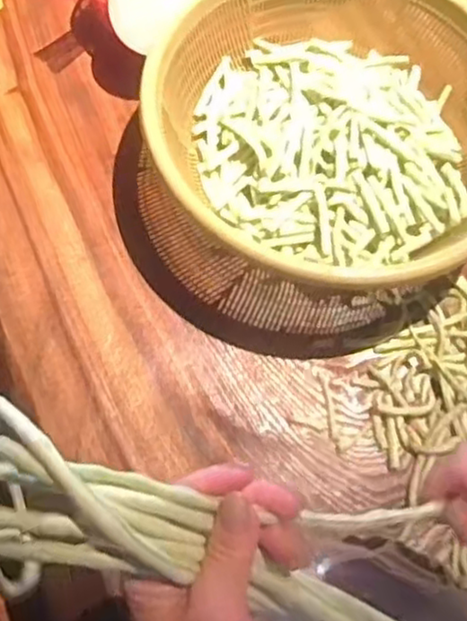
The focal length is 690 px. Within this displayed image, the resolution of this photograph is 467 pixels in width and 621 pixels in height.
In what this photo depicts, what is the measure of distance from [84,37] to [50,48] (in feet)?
0.126

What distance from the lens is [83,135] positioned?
650mm

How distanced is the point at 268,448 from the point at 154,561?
0.905 ft

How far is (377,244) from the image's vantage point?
58.9cm

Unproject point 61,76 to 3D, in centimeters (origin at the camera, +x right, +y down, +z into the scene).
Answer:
(-17.7, -24.0, 67.0)

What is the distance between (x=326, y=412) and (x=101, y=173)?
296 millimetres

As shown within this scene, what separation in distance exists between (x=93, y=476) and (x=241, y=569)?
0.252 feet

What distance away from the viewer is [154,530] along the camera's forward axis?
0.326 m

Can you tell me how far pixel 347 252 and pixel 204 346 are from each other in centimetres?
14.6

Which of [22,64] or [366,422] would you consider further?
[22,64]

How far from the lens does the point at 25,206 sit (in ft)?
2.047

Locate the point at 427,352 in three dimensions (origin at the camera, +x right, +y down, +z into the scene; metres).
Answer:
(0.163, 0.032, 0.603)

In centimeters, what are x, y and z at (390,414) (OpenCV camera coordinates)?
(12.7, 8.0, 58.9)

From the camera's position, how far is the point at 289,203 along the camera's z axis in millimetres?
598

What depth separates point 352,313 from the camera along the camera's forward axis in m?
0.616

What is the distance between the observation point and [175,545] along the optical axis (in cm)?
32.9

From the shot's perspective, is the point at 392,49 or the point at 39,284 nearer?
the point at 39,284

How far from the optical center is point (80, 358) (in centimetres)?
59.0

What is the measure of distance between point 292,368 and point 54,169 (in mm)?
287

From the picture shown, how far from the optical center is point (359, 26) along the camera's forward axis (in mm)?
712
